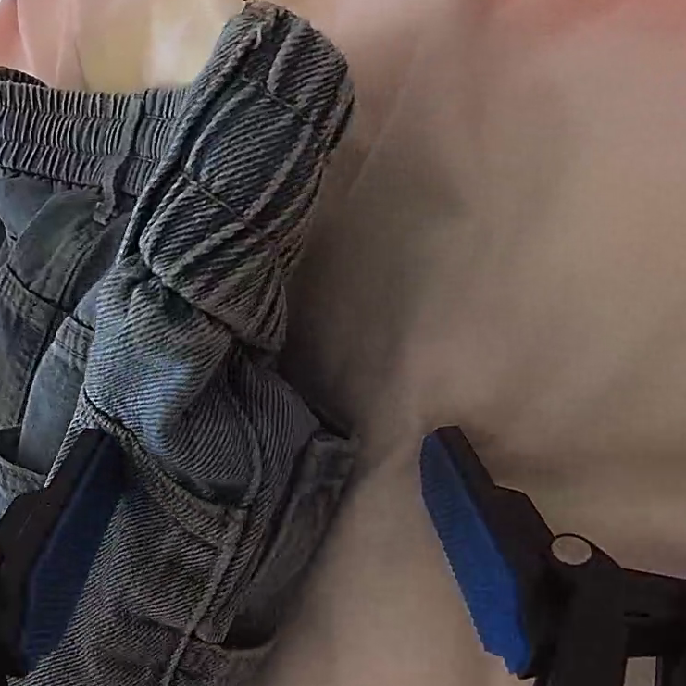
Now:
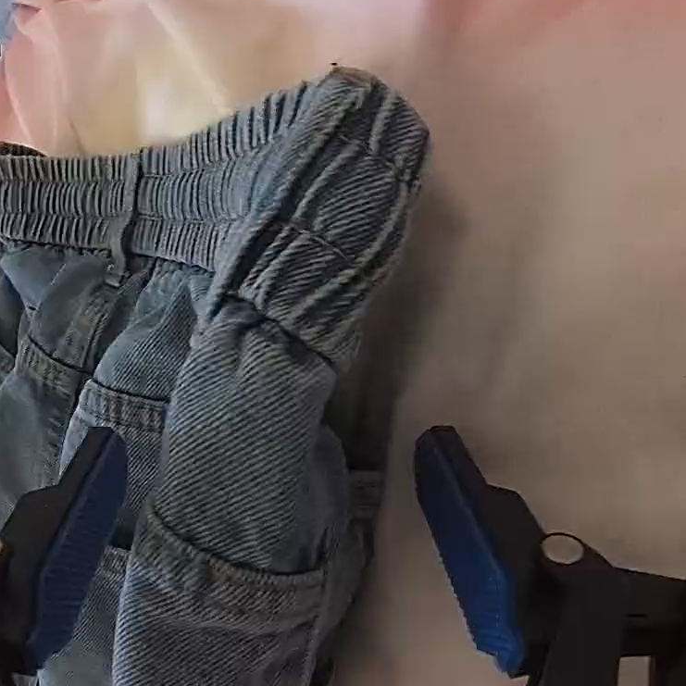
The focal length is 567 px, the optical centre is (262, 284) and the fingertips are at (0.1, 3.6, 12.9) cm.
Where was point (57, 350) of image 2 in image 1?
[35, 282]
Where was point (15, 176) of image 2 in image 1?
[12, 103]
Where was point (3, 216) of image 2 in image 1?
out of view
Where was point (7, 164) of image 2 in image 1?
[6, 90]
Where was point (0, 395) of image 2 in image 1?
out of view
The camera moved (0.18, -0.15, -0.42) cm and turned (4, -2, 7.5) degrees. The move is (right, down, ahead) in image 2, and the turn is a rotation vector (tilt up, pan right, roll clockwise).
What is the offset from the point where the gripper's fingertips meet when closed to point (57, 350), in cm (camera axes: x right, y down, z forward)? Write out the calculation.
Same point in image 1: (35, 282)
Lens distortion: small
With the camera's turn undone = (35, 282) rotated by (-4, 2, -7.5) degrees = (61, 349)
Disparity in x = 61 - 57 = 4 px, too small to triangulate
Estimated depth ~ 23.8 cm
Right of the camera ~ -9.1 cm
Down from the camera ~ 2.9 cm
From the fingertips = (right, down, depth) - fingertips = (-9.1, 2.9, 23.8) - (0.1, 3.6, 12.9) = (-9.2, -0.7, 10.9) cm
If I closed now, would that point be between the fingertips? no
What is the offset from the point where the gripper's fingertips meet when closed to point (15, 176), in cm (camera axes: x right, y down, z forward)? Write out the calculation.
Same point in image 1: (12, 103)
Lens distortion: too large to triangulate
Estimated depth ~ 27.9 cm
Right of the camera ~ -13.2 cm
Down from the camera ~ -5.8 cm
From the fingertips = (right, down, depth) - fingertips = (-13.2, -5.8, 27.9) - (0.1, 3.6, 12.9) = (-13.3, -9.4, 15.0) cm
If I closed now, would that point be between the fingertips? no
